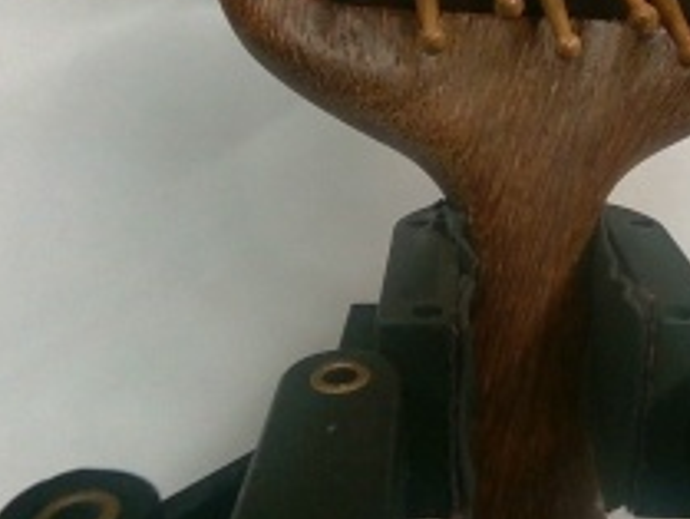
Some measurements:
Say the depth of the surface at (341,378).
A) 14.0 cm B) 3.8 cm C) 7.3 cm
C)
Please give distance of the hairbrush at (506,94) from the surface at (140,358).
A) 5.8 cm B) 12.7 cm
B)
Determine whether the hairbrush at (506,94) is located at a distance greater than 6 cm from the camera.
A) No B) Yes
B)
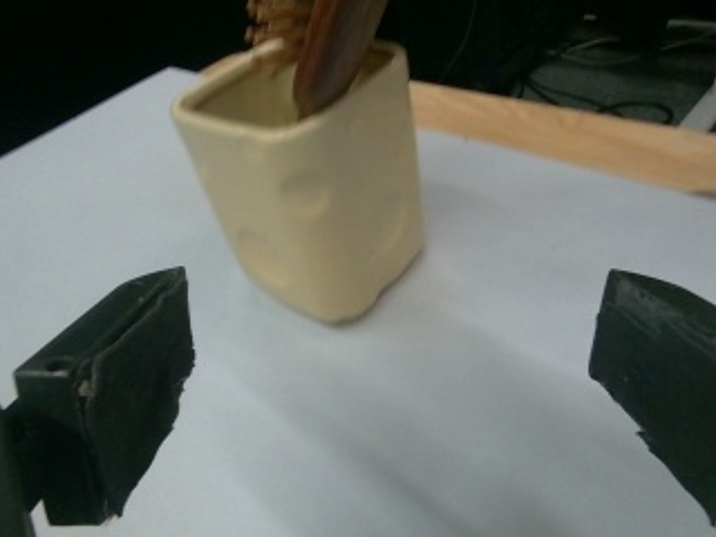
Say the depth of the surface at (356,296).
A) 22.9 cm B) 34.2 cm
A)
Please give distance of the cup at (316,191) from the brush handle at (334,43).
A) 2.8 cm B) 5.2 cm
B)
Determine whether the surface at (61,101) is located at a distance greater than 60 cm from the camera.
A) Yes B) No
A)
